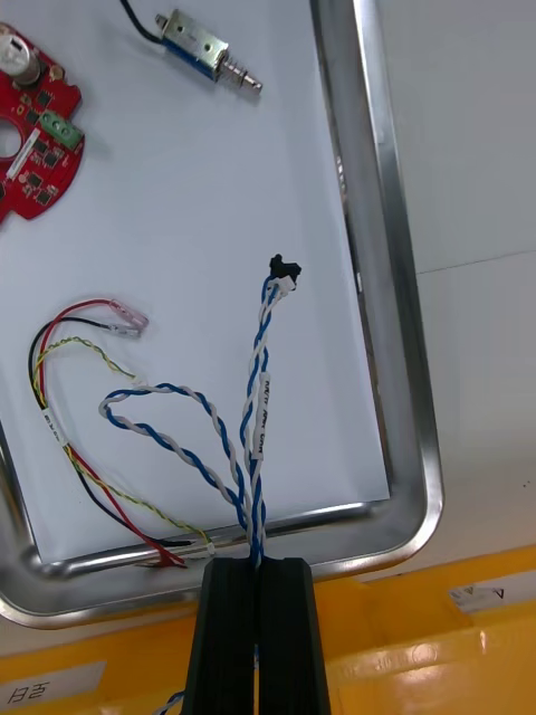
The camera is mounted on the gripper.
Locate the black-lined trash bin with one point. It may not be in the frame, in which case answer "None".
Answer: None
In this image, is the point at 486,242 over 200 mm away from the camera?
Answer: yes
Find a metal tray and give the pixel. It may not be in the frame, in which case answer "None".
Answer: 379,278
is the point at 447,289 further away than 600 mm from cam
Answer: no
